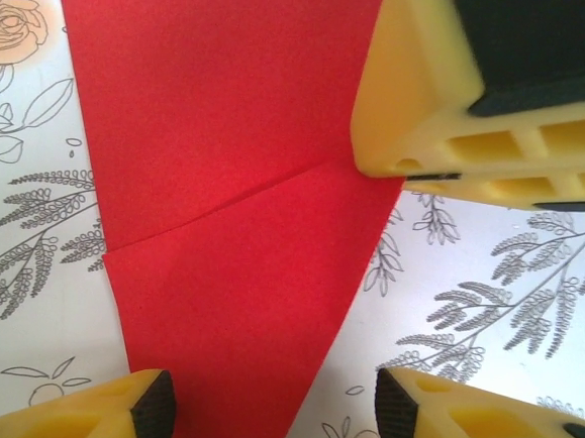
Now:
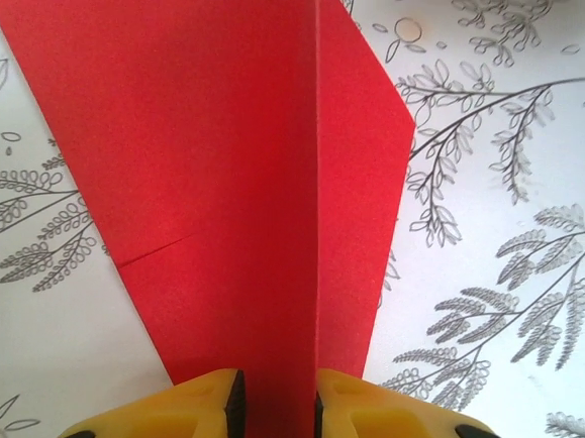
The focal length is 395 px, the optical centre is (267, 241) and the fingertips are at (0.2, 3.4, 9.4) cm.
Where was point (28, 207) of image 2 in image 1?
[86, 200]
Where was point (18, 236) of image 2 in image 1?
[77, 224]
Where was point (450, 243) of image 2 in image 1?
[449, 242]
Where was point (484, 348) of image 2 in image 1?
[479, 336]
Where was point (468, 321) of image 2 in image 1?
[464, 311]
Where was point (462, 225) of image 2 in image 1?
[460, 226]
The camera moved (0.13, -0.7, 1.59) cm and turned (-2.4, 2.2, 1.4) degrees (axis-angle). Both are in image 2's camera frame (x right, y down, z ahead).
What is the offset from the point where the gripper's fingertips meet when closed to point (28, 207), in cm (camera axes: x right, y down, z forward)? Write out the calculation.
Match in image 1: (86, 200)
Lens distortion: small
With the camera's turn undone = (86, 200) rotated by (2.4, -2.2, -1.4) degrees = (65, 187)
Disparity in x = 65 - 28 = 37 px
Pixels from centre = 65 - 267 = -202 px
Depth = (focal length * move right - pixels from centre * move ahead) / disparity = (395 * 0.13 - (-202) * 1.59) / 37 = (51.35 - (-321.18)) / 37 = 372.53 / 37 = 10.1 cm
Right of the camera = (x - centre x) * depth / focal length = (28 - 267) * 10.1 / 395 = -6.1 cm
Down from the camera = (y - centre y) * depth / focal length = (207 - 241) * 10.1 / 395 = -0.9 cm
Offset = (right, down, depth) - fingertips = (-6.1, -0.9, 10.1) - (0.2, 3.4, 9.4) = (-6.3, -4.3, 0.7) cm
Between the fingers? no
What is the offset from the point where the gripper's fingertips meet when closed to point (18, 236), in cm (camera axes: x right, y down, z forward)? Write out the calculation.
Match in image 1: (77, 224)
Lens distortion: small
With the camera's turn undone = (77, 224) rotated by (2.4, -2.2, -1.4) degrees = (57, 212)
Disparity in x = 57 - 18 = 39 px
Pixels from centre = 57 - 267 = -210 px
Depth = (focal length * move right - pixels from centre * move ahead) / disparity = (395 * 0.13 - (-210) * 1.59) / 39 = (51.35 - (-333.9)) / 39 = 385.25 / 39 = 9.9 cm
Right of the camera = (x - centre x) * depth / focal length = (18 - 267) * 9.9 / 395 = -6.2 cm
Down from the camera = (y - centre y) * depth / focal length = (236 - 241) * 9.9 / 395 = -0.1 cm
Offset = (right, down, depth) - fingertips = (-6.2, -0.1, 9.9) - (0.2, 3.4, 9.4) = (-6.4, -3.5, 0.5) cm
Between the fingers? no
